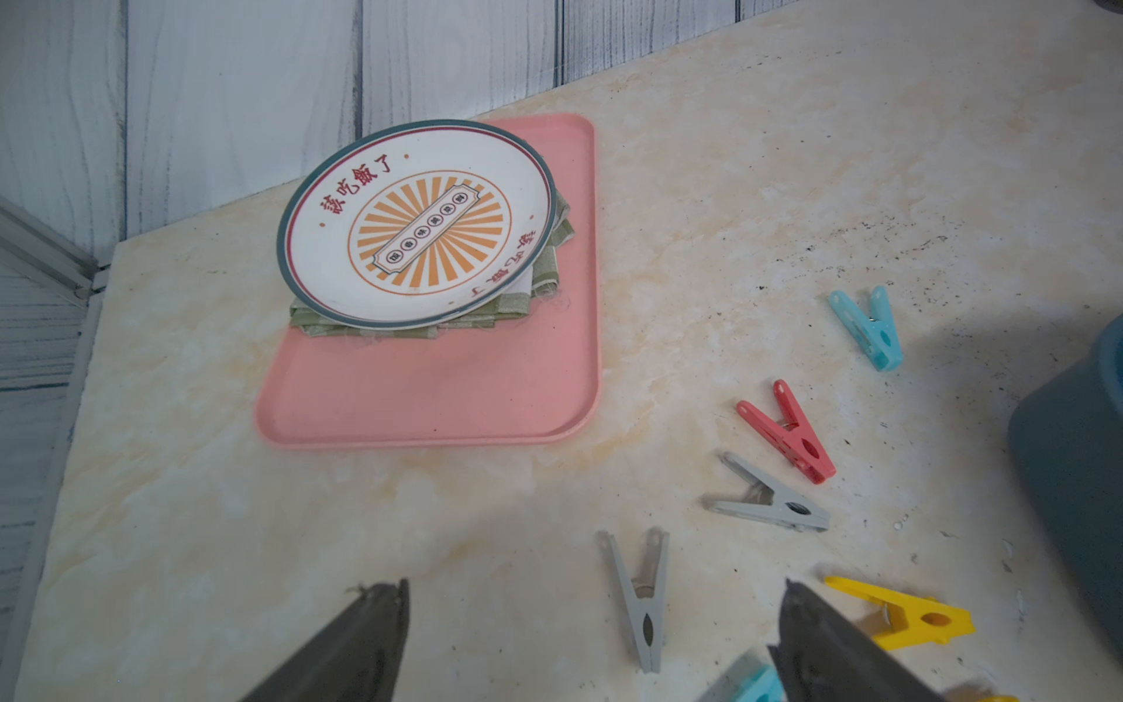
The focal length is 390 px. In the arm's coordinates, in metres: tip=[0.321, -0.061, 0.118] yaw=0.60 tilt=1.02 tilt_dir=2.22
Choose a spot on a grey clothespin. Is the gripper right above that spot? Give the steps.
Grey clothespin: pixel (640, 601)
Going straight down, the gripper lands at: (594, 610)
Error right in the picture ≈ 0.022 m
Error up in the picture ≈ 0.003 m
Picture right, in the arm's axes = (cos(yaw), sin(yaw)) = (cos(0.60), sin(0.60)) = (0.825, 0.565)
Picture up, in the arm's axes = (-sin(yaw), cos(yaw)) = (-0.565, 0.825)
Move = error right × picture right + error up × picture up = 0.022 × (0.825, 0.565) + 0.003 × (-0.565, 0.825) = (0.016, 0.015) m
Target = tip + move = (0.321, -0.061) + (0.016, 0.015) = (0.337, -0.046) m
Length of the move = √(0.016² + 0.015²) = 0.022 m
Lined up (within 0.02 m)? 0.022 ≥ 0.02, so no
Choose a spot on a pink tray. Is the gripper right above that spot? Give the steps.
Pink tray: pixel (426, 388)
Going straight down, the gripper lands at: (594, 610)
Error right in the picture ≈ -0.104 m
Error up in the picture ≈ 0.116 m
Picture right, in the arm's axes = (cos(yaw), sin(yaw)) = (cos(0.60), sin(0.60)) = (0.825, 0.565)
Picture up, in the arm's axes = (-sin(yaw), cos(yaw)) = (-0.565, 0.825)
Move = error right × picture right + error up × picture up = -0.104 × (0.825, 0.565) + 0.116 × (-0.565, 0.825) = (-0.151, 0.037) m
Target = tip + move = (0.321, -0.061) + (-0.151, 0.037) = (0.170, -0.024) m
Length of the move = √((-0.151)² + 0.037²) = 0.155 m
Lined up (within 0.02 m)? 0.155 ≥ 0.02, so no
